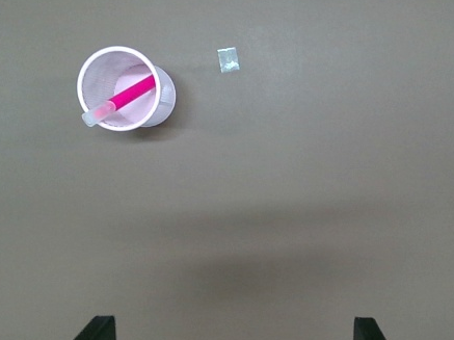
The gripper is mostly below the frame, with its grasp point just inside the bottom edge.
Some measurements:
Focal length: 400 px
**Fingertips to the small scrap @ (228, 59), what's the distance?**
16.3 inches

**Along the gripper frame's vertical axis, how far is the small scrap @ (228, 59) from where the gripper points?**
7.0 inches up

